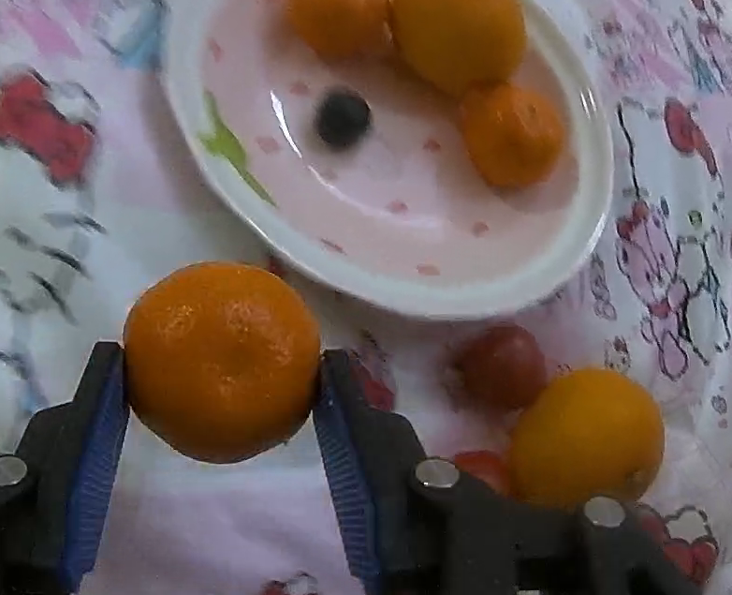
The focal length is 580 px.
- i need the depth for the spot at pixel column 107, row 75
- roughly 18.4 centimeters
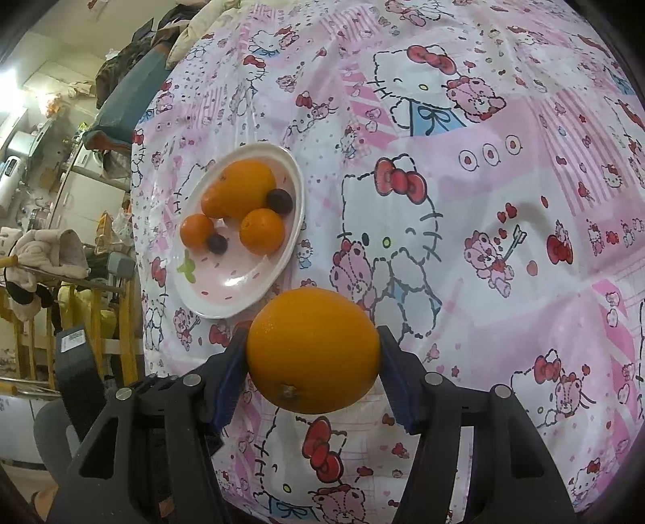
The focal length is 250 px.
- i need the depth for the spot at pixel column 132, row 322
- roughly 120.7 centimeters
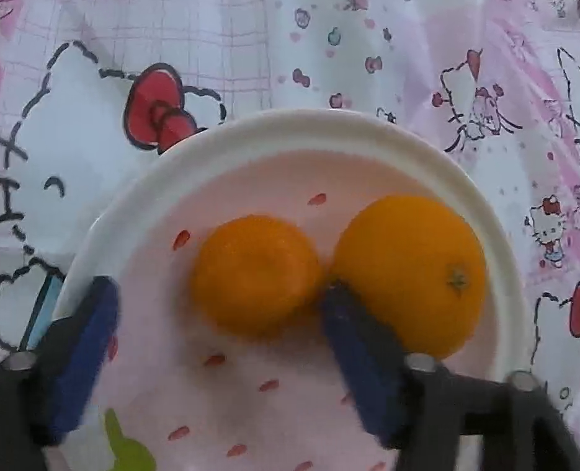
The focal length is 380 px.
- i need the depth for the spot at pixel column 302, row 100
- roughly 15.8 centimeters
